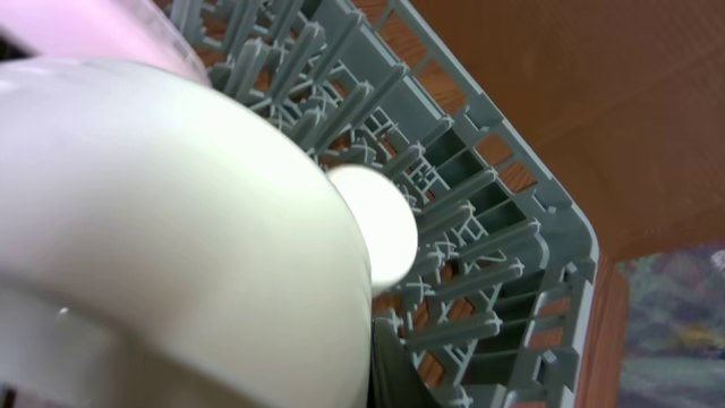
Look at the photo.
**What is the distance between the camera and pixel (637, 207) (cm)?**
~47.8 cm

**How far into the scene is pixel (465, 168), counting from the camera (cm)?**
~34.6 cm

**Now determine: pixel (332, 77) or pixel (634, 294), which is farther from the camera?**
Pixel (634, 294)

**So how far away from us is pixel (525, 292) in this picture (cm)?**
~31.5 cm

